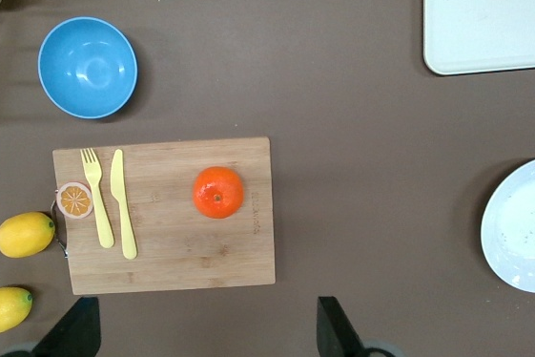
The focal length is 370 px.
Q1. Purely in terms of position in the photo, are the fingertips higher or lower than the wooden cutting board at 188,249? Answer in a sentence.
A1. The fingertips are lower in the photo.

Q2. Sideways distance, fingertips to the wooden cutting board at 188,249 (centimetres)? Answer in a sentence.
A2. To line the gripper up with the wooden cutting board at 188,249, it needs to move 6.1 centimetres to the left.

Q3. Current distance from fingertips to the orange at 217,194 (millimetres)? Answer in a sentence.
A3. Measured at the fingertips, my distance to the orange at 217,194 is 348 millimetres.

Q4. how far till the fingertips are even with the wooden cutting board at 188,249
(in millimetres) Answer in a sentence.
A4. Counting only the direction the gripper points, the wooden cutting board at 188,249 is ahead of the jaw tips by 413 millimetres.

